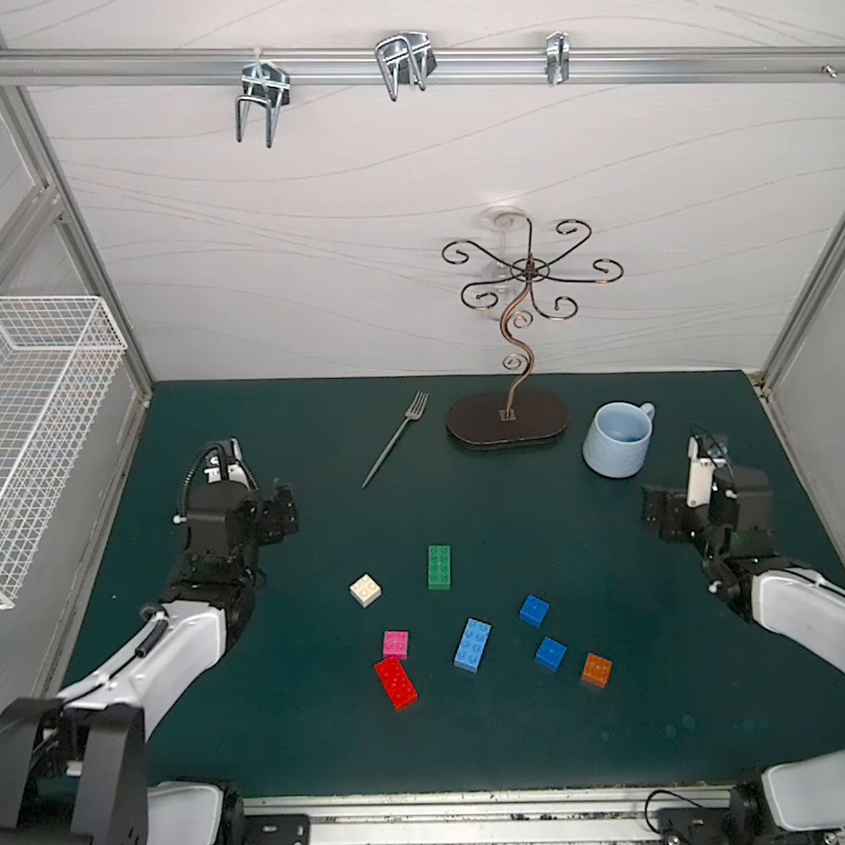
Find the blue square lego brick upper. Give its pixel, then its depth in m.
(534, 610), 0.927 m
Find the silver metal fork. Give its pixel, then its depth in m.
(418, 406), 1.193 m
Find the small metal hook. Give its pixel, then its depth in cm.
(557, 67), 79.9 cm
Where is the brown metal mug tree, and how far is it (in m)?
(493, 418), 1.168 m
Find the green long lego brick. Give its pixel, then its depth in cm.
(438, 556), 99.2 cm
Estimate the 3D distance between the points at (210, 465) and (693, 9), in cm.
80.1
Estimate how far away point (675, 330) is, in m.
1.184
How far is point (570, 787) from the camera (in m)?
0.801
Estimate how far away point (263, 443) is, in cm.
112.3
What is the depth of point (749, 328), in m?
1.180
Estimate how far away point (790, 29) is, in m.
0.835
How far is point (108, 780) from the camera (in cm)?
42.4
